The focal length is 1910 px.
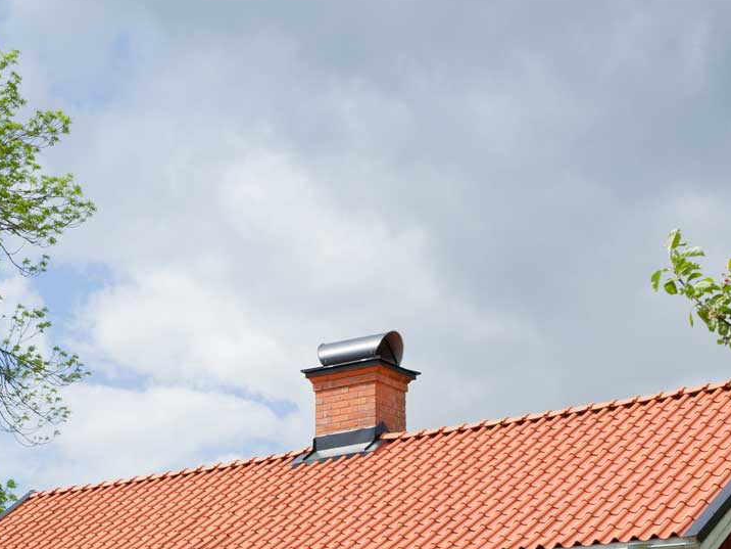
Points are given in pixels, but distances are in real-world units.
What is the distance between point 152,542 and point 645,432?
622cm

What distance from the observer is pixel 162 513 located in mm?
24176

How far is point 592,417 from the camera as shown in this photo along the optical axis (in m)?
22.1

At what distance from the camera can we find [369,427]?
938 inches

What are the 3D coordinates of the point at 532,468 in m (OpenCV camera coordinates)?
(1.83, 2.13, 21.02)

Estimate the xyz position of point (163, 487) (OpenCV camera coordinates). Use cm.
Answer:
(-268, 283, 2519)

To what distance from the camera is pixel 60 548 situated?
2422 centimetres

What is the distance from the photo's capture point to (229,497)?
2377 cm

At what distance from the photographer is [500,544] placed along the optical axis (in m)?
18.8

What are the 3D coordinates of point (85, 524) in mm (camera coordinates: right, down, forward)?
(-3719, 3319, 25007)

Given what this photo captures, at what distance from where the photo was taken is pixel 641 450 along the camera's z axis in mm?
20503

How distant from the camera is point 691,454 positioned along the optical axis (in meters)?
19.8

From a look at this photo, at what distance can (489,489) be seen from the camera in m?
20.8

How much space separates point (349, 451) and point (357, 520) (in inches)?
101
